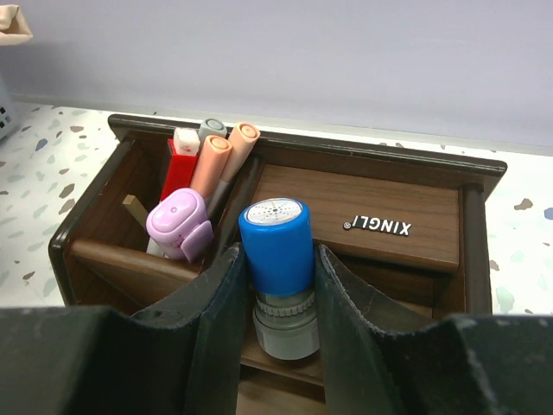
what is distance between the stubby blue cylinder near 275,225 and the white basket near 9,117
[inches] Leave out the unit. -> 18.0
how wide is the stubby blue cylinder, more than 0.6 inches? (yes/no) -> Yes.
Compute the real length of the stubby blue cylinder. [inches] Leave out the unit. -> 1.6
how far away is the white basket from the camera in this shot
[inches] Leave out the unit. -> 16.2
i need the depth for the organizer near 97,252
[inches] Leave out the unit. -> 5.9
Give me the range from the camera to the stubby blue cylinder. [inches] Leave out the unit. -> 4.9
